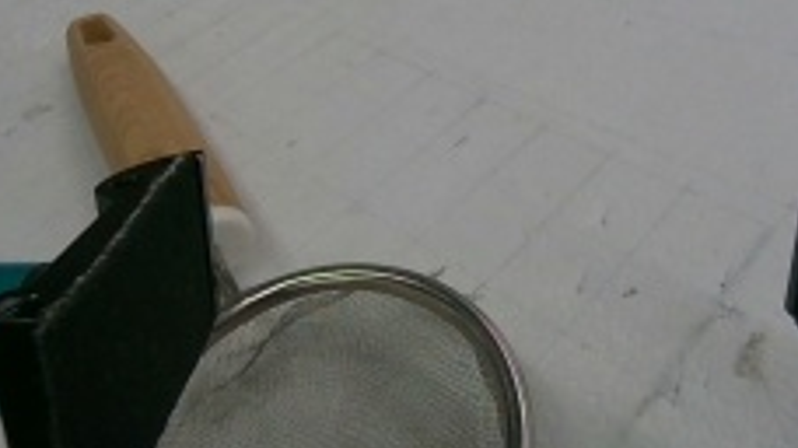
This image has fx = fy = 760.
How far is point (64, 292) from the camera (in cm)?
6.8
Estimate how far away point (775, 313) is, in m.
0.147
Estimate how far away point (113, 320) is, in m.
0.074
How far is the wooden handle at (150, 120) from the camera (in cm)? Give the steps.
True size ≈ 2.2 cm
Edges: (103, 147), (182, 102)
Apparent size = sqrt((182 - 103)^2 + (147 - 102)^2) = 91 px
Depth = focal length * true size / apparent size = 760 * 2.2 / 91 = 18.4 cm
